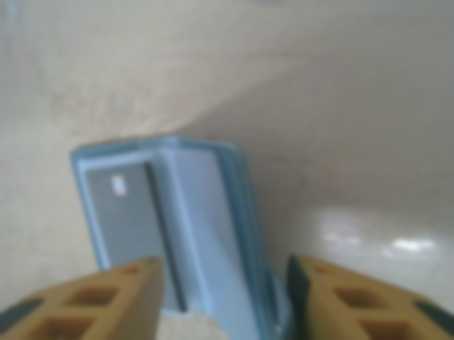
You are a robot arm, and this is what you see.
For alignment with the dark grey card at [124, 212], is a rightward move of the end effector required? Nope
